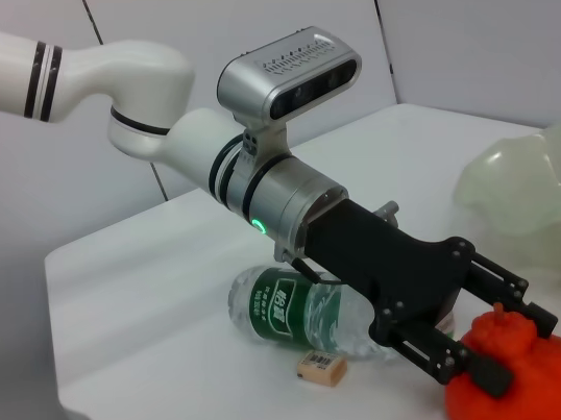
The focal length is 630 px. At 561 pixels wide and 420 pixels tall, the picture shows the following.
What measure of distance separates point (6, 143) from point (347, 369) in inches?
23.32

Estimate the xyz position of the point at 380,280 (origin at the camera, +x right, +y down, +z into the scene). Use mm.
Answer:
(59, 42, 372)

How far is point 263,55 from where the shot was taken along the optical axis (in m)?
0.38

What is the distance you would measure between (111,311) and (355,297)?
1.046ft

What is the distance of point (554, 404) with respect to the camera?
1.089 ft

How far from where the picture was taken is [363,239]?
15.34 inches

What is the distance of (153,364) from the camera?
0.55 meters

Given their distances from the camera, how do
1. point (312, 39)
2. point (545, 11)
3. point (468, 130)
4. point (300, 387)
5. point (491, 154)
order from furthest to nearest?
point (468, 130) > point (545, 11) > point (491, 154) > point (300, 387) > point (312, 39)

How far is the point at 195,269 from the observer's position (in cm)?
69.8

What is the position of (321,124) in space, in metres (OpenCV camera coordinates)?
(0.065, -0.136, 1.004)

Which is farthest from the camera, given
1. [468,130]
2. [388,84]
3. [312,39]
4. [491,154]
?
[388,84]

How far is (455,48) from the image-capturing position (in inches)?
33.26

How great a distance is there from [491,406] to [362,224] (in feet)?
0.42

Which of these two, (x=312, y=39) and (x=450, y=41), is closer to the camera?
(x=312, y=39)

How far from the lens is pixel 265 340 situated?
1.682 feet

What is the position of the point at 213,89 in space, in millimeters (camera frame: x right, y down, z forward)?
(-98, -176, 921)

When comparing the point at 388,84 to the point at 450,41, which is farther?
the point at 388,84

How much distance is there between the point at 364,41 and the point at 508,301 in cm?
68.8

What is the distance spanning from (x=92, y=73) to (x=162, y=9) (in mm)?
444

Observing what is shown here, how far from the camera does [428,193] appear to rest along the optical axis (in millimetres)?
698

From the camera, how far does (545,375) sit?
0.34 meters

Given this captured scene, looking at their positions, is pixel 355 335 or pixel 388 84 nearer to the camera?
pixel 355 335

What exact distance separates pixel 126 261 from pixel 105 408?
0.953 feet
